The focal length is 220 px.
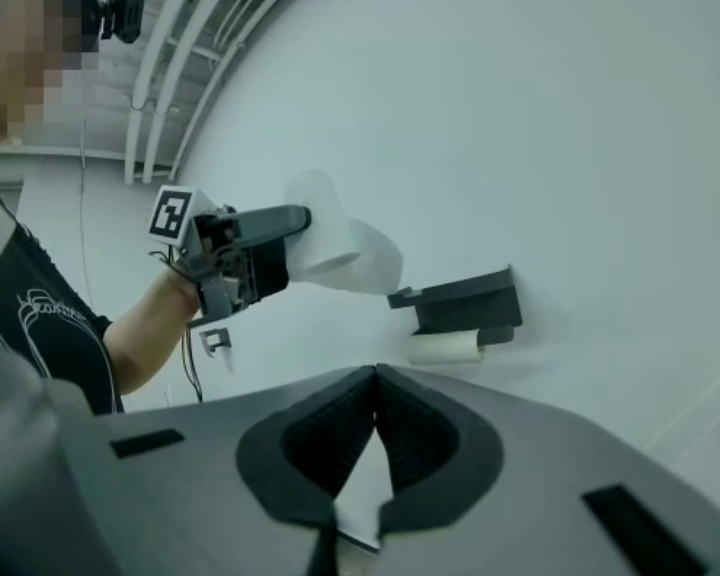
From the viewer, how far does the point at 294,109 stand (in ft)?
1.718

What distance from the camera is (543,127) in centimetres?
21.2

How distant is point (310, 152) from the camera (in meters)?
0.499

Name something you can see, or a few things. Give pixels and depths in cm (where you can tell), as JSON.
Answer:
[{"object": "holder", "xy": [466, 300]}, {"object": "small white cylinder", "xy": [444, 349], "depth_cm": 26.4}]

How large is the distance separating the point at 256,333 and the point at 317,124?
2.348 feet

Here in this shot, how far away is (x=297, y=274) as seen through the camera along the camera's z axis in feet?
0.754

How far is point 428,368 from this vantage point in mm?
391

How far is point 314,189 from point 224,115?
1235 mm

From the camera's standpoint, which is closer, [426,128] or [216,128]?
[426,128]

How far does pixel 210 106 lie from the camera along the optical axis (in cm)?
102.8

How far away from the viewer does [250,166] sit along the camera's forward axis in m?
0.695

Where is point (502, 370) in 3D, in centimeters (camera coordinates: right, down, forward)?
(22.8, 14.0, 31.1)

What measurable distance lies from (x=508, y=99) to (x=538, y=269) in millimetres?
279

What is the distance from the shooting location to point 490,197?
0.284 metres

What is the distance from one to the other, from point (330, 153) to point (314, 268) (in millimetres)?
379

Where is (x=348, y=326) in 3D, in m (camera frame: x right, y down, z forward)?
(-0.026, 0.087, 0.496)

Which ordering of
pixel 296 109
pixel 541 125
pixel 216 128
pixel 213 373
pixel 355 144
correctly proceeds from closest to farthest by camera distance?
pixel 541 125, pixel 355 144, pixel 296 109, pixel 216 128, pixel 213 373

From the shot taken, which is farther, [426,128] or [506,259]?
[426,128]
